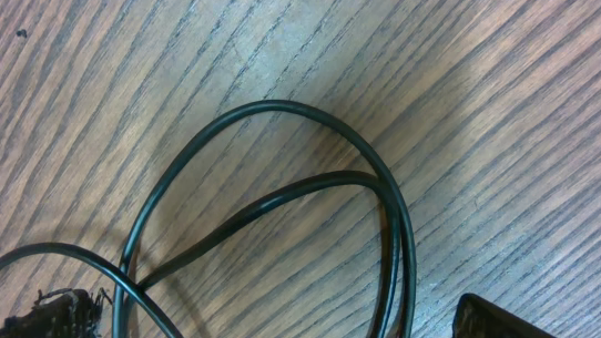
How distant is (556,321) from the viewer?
0.492 ft

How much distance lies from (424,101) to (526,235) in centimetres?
6.7

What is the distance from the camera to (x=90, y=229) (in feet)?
0.496

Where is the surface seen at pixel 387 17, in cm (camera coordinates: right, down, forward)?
(3.0, -5.3, 12.9)

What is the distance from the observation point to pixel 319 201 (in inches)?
5.67

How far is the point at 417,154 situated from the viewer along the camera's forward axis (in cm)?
13.9

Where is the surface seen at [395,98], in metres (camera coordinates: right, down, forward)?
(0.035, -0.026, 0.135)

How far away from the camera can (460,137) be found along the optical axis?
137mm

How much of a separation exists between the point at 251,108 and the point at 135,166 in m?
0.054

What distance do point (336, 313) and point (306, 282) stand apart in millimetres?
19

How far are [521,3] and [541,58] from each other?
2.0 centimetres

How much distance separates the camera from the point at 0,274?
15.8cm

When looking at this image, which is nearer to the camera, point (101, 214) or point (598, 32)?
point (598, 32)

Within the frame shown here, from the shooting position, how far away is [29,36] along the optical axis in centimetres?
13.5

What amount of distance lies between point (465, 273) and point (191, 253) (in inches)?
4.46

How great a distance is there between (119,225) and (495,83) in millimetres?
158

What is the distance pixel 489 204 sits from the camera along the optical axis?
0.141 m

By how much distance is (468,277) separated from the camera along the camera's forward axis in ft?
0.485

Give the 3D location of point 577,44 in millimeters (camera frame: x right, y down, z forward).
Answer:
(94, -42, 128)
